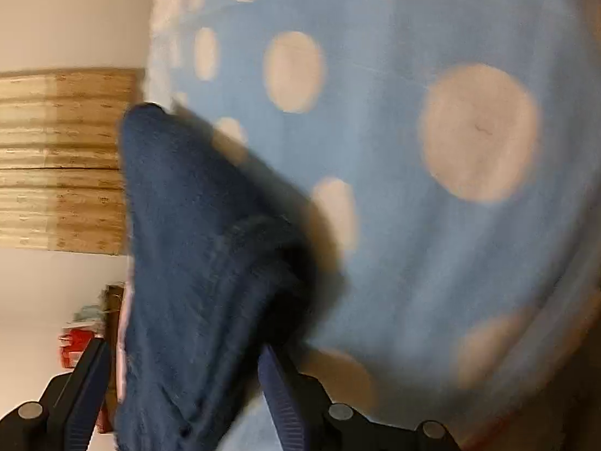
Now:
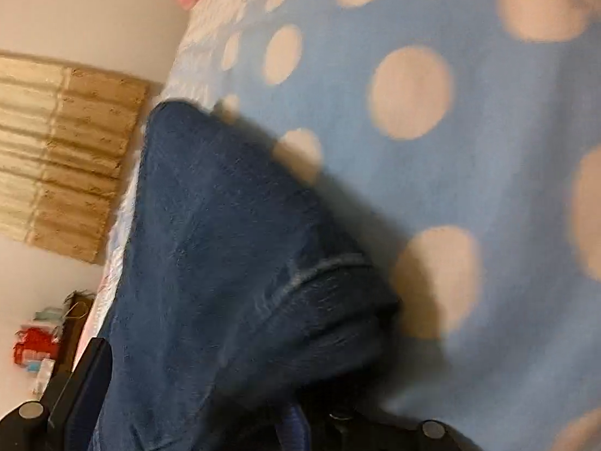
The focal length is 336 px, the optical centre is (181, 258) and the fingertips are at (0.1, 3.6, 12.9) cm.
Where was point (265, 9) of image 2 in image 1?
[190, 8]
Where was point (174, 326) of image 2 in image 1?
[169, 299]
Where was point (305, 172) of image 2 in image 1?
[236, 152]
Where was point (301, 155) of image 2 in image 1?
[232, 138]
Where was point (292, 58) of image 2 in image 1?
[212, 55]
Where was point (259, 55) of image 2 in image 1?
[190, 55]
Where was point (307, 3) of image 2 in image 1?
[215, 2]
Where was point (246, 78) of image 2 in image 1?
[186, 76]
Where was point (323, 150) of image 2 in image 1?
[244, 132]
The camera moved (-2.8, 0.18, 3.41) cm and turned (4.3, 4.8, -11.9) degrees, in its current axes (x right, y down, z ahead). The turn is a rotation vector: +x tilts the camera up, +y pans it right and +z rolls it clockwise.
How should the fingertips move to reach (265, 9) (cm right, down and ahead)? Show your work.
Same point in image 1: (190, 8)
Lens distortion: too large to triangulate
Estimated depth ≈ 16.4 cm
Right of the camera ≈ 5.3 cm
Down from the camera ≈ -15.8 cm
Offset = (right, down, depth) − fingertips = (5.3, -15.8, 16.4) − (0.1, 3.6, 12.9) = (5.2, -19.4, 3.5) cm
Between the fingers? no
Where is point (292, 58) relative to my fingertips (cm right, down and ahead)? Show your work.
Same point in image 1: (212, 55)
Lens distortion: too large to triangulate
Estimated depth ≈ 13.0 cm
Right of the camera ≈ 5.2 cm
Down from the camera ≈ -9.4 cm
Offset = (right, down, depth) − fingertips = (5.2, -9.4, 13.0) − (0.1, 3.6, 12.9) = (5.1, -13.0, 0.1) cm
Between the fingers? no
